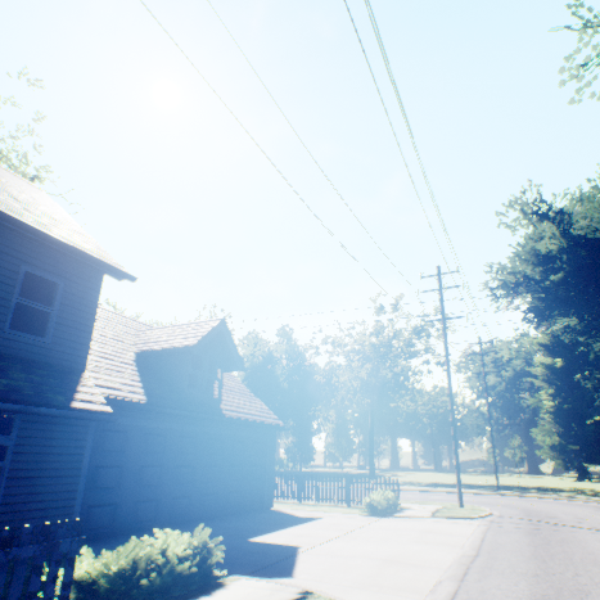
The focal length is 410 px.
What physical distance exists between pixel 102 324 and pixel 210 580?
11416 millimetres

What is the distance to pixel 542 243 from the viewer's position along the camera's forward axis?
44110mm

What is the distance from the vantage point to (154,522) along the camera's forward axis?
11723 mm

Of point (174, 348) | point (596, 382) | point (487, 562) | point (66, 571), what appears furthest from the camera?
point (596, 382)

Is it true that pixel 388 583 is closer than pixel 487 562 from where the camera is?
Yes

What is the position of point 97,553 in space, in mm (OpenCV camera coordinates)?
(-4395, 5502, 8720)

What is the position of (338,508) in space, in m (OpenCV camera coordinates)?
(1.69, 9.22, 17.69)

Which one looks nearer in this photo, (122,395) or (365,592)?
(365,592)

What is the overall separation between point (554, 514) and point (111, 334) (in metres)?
19.1

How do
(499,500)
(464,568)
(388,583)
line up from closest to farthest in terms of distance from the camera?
(388,583) → (464,568) → (499,500)

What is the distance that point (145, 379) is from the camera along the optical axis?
13240 mm

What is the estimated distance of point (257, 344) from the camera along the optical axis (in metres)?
69.3

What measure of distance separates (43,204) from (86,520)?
9313mm

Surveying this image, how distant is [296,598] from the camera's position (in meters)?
5.76

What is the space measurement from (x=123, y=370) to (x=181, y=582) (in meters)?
7.95

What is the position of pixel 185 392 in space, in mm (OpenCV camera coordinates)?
(-3895, 3192, 13926)

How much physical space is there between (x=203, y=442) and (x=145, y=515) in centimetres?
306

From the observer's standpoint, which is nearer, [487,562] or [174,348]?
[487,562]

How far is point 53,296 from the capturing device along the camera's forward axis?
10437 millimetres

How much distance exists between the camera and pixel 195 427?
13821 mm

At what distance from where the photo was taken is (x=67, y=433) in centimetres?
980

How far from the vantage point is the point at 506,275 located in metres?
47.2

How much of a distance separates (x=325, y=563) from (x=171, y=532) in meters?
3.31
